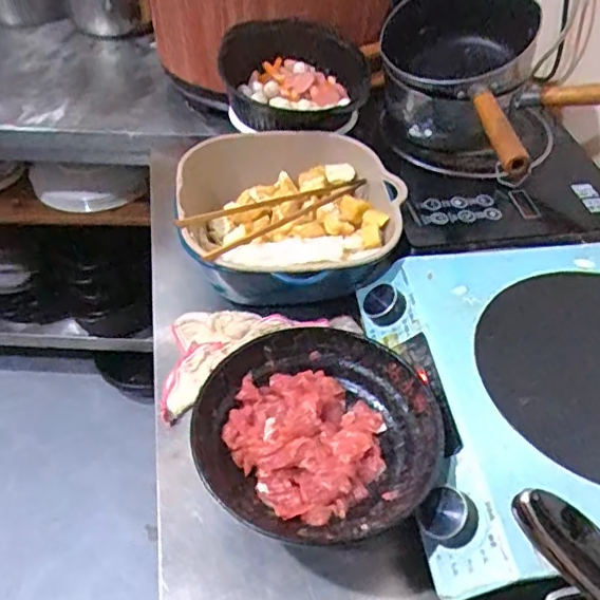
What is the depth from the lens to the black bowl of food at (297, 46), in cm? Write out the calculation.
Edge pixels: (219, 73), (370, 73)
Actual size across the view: about 19.5 cm
Size in pixels = 370 - 219 = 151 px
Focal length: about 620 px
Depth = focal length * actual size / size in pixels = 620 * 19.5 / 151 = 80.1 cm
